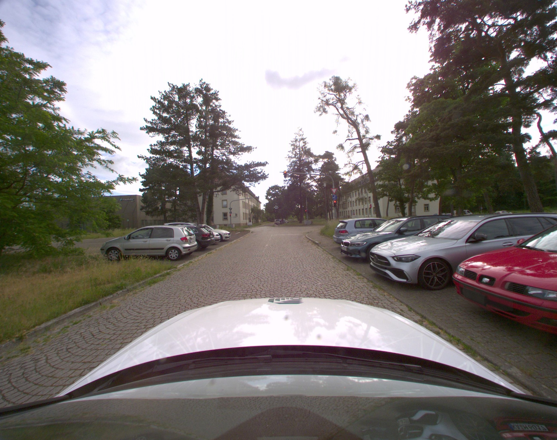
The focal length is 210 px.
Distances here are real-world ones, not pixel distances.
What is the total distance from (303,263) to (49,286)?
7111 mm

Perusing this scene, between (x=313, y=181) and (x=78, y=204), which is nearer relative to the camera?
(x=78, y=204)

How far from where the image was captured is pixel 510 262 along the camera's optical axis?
291 centimetres

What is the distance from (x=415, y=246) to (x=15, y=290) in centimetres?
979

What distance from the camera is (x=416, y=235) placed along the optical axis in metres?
5.93

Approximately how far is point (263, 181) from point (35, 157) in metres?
27.6

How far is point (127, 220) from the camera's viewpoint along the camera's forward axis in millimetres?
50620

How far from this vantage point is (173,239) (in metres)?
8.89

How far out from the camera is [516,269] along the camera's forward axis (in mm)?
2726

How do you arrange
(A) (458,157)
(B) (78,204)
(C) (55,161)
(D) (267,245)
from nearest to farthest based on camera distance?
(C) (55,161) < (B) (78,204) < (A) (458,157) < (D) (267,245)

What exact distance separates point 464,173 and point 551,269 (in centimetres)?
927

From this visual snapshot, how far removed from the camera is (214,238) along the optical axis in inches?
488

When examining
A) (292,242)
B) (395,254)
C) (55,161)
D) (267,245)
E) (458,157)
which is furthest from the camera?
(292,242)

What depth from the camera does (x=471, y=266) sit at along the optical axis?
3.23 metres

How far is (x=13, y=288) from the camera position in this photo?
5431mm

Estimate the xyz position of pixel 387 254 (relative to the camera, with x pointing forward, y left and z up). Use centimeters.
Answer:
(476, -240, -79)

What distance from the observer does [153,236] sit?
8903 mm

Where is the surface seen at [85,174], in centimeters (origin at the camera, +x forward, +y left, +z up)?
(1122, 1062, 233)

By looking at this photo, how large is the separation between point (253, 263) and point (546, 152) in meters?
13.0

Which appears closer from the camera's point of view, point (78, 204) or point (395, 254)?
point (395, 254)

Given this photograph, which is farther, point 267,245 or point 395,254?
point 267,245

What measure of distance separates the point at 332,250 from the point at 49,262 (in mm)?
11011

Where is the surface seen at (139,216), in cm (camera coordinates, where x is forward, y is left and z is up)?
(5872, 4031, 51)
